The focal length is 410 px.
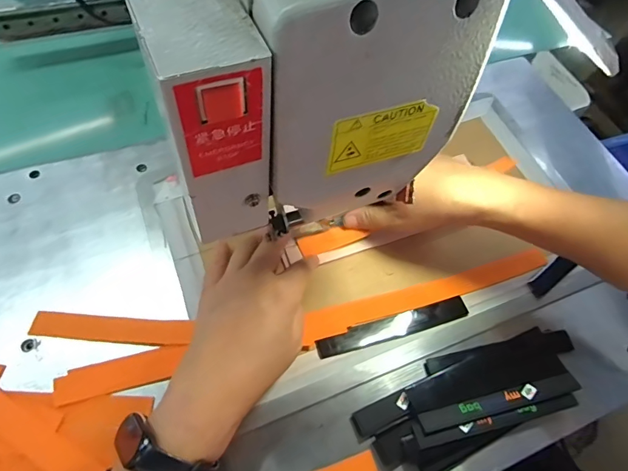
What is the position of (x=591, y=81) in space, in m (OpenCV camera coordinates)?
(0.935, -0.520, 1.382)

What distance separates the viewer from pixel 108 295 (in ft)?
1.148

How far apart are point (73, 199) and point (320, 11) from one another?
33.6 cm

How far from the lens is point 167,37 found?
0.502 feet

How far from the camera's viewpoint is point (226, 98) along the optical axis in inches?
6.28

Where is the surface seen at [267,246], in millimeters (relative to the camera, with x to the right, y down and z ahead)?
(-37, 8, 325)

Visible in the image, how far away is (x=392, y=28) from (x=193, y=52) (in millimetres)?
79

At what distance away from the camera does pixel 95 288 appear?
0.352 meters

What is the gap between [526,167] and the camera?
0.456 metres

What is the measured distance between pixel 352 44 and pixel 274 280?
17.8cm

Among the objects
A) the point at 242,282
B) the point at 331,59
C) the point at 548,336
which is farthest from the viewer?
the point at 548,336

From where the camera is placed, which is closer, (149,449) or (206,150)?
(206,150)

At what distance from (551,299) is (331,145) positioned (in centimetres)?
30.3

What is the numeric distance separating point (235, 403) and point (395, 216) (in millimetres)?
193

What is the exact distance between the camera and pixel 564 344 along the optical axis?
367 millimetres

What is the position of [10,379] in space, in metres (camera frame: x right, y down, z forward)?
(-0.228, 0.108, 0.308)

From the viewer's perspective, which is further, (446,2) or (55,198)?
(55,198)

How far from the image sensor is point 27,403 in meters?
0.299

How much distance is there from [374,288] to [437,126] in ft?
0.604

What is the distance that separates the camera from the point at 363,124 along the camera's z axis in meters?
0.201

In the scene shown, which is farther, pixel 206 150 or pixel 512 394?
pixel 512 394

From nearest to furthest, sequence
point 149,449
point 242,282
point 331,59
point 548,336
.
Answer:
point 331,59, point 149,449, point 242,282, point 548,336

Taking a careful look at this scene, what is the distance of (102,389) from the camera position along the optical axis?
0.313m
